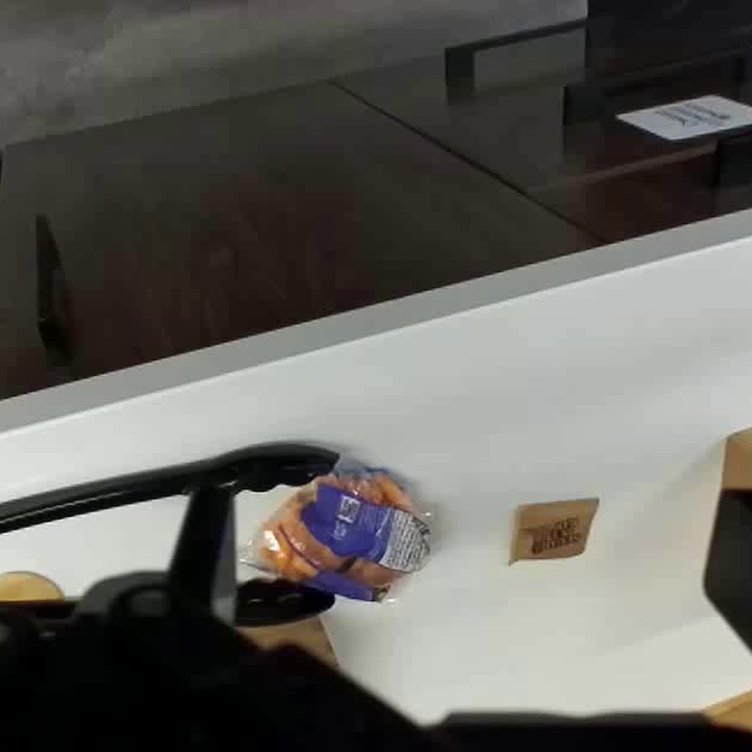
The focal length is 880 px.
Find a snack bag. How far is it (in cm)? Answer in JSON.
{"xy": [341, 540], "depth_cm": 51.0}
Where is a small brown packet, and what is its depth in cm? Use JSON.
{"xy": [551, 532], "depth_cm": 59.7}
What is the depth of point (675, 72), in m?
0.855
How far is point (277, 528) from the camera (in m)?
0.514
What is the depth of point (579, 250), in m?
0.550
